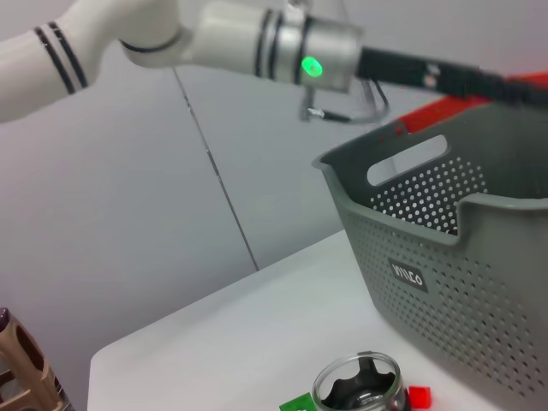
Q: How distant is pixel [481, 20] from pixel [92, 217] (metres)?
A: 0.632 metres
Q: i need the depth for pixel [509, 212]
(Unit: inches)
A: 11.2 inches
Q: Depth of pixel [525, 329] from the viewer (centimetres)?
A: 32.9 centimetres
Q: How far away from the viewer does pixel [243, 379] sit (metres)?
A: 0.581 metres
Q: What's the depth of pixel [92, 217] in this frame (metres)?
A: 0.843 metres
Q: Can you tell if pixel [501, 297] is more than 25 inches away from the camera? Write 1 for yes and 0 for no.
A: 0
